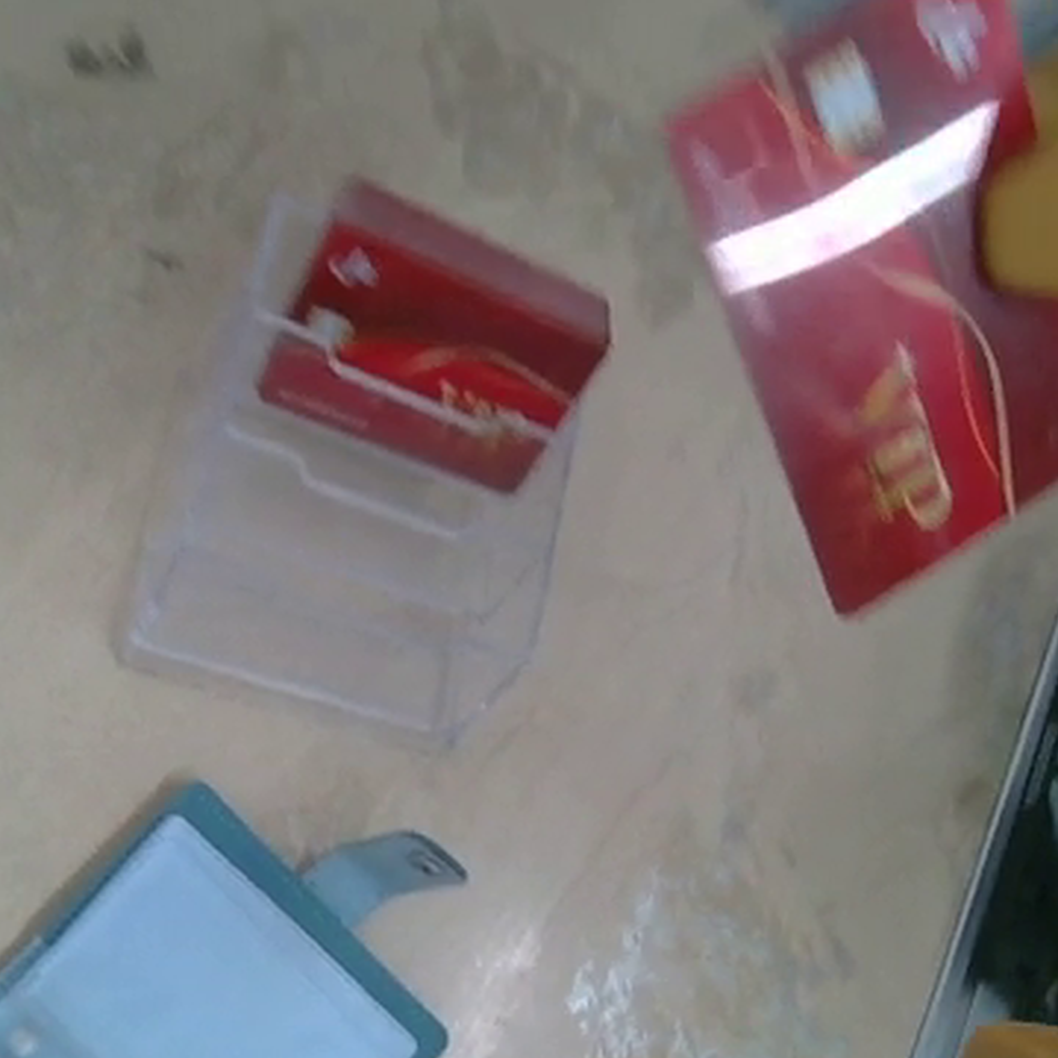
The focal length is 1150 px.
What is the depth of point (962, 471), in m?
0.179
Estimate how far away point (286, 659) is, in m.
0.339
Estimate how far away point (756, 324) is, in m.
0.165
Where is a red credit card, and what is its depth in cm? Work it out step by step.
Pixel: (927, 395)
Opposite edges: (822, 23), (995, 523)
Span in pixels = sqrt((995 - 822)^2 + (523 - 23)^2) = 529 px
Actual span: about 8.1 cm
Depth = focal length * actual span / span in pixels = 1150 * 8.1 / 529 = 17.6 cm
